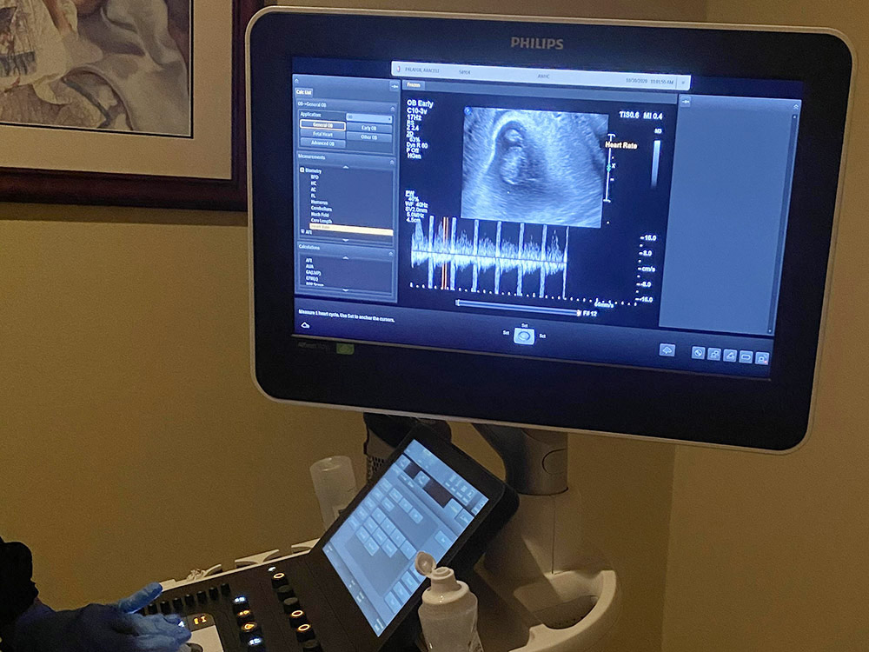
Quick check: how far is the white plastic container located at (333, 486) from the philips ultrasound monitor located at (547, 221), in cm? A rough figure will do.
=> 45 cm
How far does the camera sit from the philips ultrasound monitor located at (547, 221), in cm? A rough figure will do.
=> 109 cm
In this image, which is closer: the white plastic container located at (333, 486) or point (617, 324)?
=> point (617, 324)
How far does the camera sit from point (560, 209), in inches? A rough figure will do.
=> 43 in
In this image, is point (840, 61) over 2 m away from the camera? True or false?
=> false
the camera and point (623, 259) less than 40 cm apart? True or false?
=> false
